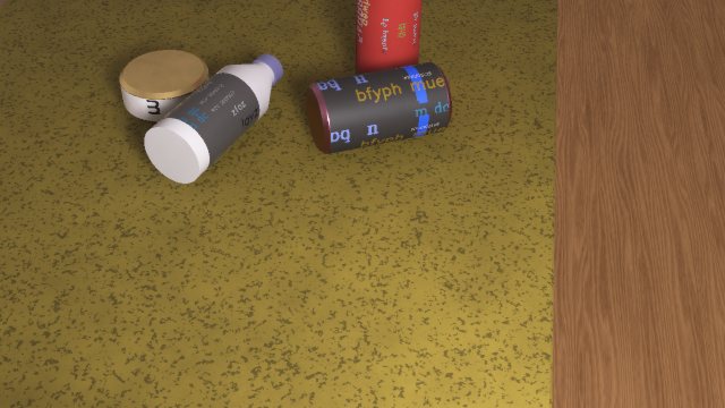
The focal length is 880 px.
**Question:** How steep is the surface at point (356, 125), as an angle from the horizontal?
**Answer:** About 74 degrees

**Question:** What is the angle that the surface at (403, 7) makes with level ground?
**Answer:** About 90 degrees

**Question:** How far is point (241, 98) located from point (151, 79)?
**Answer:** About 10.5 centimeters

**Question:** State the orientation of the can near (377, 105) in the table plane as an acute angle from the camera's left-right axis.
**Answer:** About 19 degrees

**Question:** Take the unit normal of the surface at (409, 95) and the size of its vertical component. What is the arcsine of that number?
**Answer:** About 46 degrees

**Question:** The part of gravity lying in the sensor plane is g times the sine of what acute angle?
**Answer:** About 49 degrees

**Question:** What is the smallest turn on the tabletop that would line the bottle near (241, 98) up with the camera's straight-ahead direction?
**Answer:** About 27 degrees

